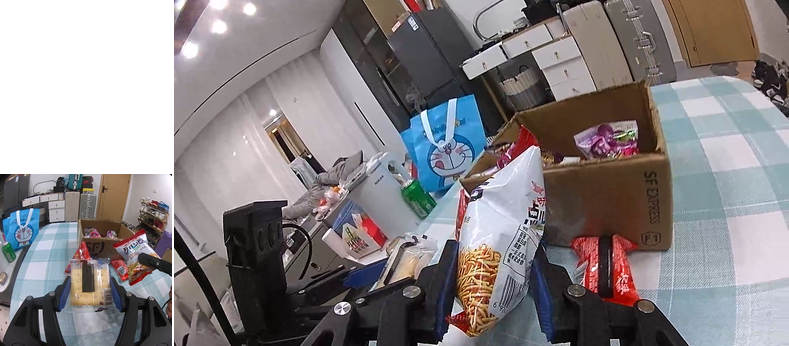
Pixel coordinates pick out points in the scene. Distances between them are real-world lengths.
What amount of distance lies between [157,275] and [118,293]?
321 mm

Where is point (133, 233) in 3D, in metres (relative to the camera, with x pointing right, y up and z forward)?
(0.176, 0.100, 0.255)

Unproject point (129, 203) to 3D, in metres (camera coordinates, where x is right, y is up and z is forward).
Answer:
(1.330, 1.715, 1.781)

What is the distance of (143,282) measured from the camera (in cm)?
22.2

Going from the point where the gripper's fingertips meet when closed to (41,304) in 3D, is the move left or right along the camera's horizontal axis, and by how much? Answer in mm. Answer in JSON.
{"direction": "left", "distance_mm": 51}

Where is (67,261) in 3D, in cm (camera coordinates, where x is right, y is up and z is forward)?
(-6.2, -0.6, 27.3)

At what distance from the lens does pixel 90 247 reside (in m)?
0.213

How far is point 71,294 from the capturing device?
0.102 metres

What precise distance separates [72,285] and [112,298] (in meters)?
0.059

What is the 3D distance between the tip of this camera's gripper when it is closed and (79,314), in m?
0.101

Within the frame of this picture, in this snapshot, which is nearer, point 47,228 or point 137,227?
point 47,228

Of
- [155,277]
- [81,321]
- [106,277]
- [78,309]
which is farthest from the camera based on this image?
[155,277]

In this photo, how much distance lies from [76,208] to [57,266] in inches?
64.71

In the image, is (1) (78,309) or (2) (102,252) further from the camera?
(2) (102,252)

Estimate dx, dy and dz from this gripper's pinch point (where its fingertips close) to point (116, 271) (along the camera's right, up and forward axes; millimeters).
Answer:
(93, -8, 126)

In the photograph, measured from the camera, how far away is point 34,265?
0.802ft

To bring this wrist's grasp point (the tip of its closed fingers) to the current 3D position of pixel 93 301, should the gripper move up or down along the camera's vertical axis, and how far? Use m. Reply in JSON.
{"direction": "down", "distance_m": 0.026}

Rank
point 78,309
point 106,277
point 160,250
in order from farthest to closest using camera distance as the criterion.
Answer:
point 160,250 > point 106,277 > point 78,309

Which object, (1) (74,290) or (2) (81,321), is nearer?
(1) (74,290)

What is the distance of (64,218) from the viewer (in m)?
1.590

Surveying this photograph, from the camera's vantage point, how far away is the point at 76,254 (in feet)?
0.661

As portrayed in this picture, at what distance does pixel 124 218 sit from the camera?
2.260 m

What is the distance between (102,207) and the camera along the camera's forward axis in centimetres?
194.4

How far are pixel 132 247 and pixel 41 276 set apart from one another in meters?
0.251

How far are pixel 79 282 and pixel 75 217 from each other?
1.803m

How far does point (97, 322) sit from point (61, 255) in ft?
0.804

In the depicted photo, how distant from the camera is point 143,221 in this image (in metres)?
1.272
